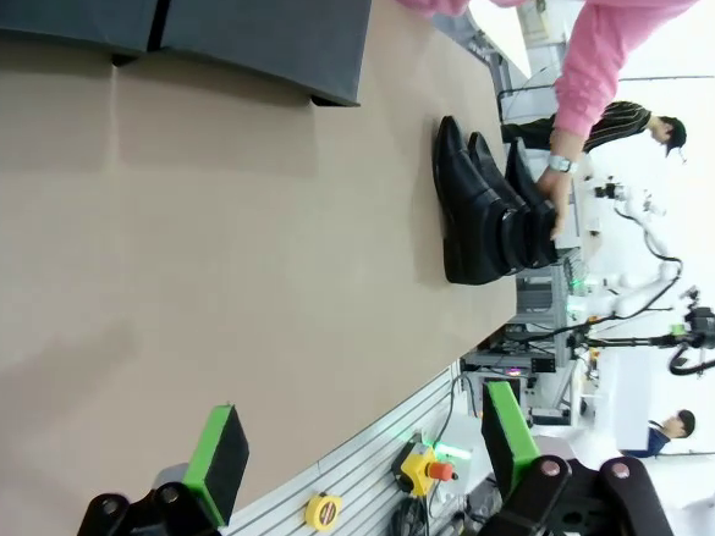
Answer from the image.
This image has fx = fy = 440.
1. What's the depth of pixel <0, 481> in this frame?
approx. 18.9 centimetres
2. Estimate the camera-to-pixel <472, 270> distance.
approx. 66.8 centimetres
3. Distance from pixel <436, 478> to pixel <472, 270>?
approx. 40.4 centimetres
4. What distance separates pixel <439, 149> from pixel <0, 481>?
approx. 67.6 centimetres
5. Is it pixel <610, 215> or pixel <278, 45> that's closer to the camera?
pixel <278, 45>
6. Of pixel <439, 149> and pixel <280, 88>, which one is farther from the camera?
pixel <439, 149>
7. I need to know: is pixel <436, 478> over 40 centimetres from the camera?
yes
